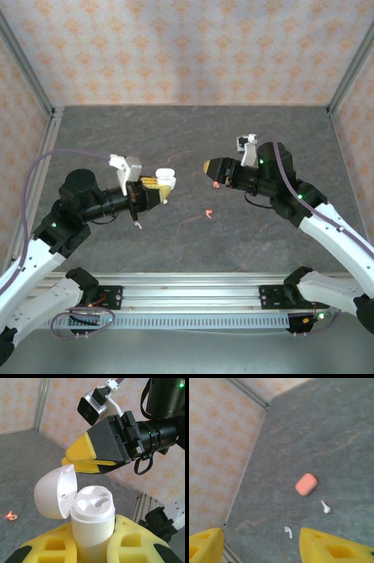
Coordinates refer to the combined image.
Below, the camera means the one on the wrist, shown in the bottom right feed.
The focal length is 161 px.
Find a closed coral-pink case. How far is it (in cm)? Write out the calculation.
Location: (306, 483)
Opposite edges: (298, 492), (314, 476)
Size in the image = √((314 − 298)² + (492 − 476)²) = 23 px
Real size ≈ 6.1 cm
Depth = focal length × real size / size in the image = 161 × 6.1 / 23 = 42.7 cm
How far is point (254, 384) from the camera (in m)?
0.766
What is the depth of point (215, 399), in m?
0.729
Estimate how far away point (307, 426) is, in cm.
52.5
